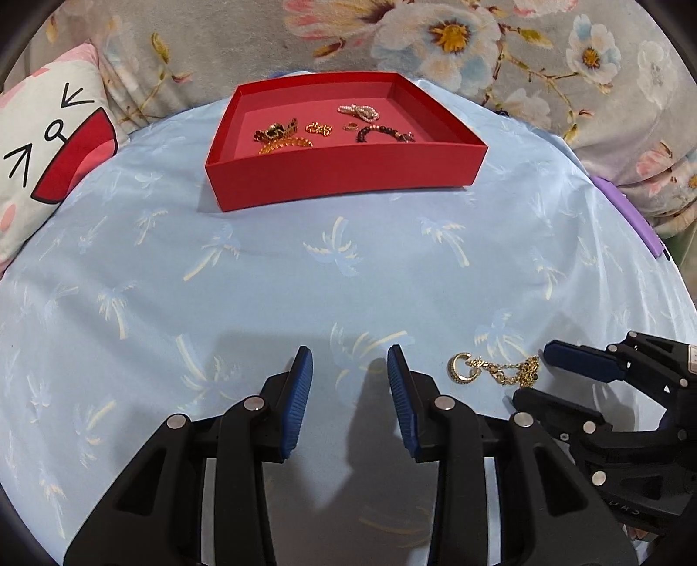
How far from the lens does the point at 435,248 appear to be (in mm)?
189

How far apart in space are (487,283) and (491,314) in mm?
26

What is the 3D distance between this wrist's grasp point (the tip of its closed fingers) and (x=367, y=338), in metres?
0.01

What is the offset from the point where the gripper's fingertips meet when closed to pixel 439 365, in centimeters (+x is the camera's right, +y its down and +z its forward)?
(4.9, 1.0, 0.2)

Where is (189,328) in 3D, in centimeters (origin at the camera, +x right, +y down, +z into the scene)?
(-9.3, 2.7, 13.4)

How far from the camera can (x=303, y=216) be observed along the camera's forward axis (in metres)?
0.20

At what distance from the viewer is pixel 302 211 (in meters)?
0.21

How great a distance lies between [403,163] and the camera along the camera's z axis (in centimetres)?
20.3

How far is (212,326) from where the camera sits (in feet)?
0.45

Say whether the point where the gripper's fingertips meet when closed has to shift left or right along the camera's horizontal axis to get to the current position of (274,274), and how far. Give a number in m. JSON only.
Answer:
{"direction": "left", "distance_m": 0.047}

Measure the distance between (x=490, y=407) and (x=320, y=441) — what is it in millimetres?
89

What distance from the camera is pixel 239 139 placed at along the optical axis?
27.2 centimetres

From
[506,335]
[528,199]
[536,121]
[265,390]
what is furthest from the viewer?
[536,121]

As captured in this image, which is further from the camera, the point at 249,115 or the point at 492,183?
the point at 249,115

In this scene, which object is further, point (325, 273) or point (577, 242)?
point (577, 242)

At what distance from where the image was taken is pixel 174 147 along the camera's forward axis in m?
0.27

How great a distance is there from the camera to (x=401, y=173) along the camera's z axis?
0.21 m

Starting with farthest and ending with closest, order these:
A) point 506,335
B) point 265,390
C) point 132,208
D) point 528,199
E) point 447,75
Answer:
point 447,75, point 528,199, point 132,208, point 506,335, point 265,390

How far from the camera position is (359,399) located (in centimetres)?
11.9

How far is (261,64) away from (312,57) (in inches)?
3.41

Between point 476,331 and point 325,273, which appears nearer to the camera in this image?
point 476,331

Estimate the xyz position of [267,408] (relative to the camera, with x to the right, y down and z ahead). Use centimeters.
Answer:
(-2.6, 4.0, 7.5)

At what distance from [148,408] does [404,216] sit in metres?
0.22

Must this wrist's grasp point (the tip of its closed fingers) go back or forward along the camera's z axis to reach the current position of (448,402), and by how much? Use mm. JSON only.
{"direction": "back", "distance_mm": 56}

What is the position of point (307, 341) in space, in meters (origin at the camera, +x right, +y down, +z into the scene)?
(-0.021, 0.031, 0.137)

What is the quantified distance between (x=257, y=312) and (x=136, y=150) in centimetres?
34.7
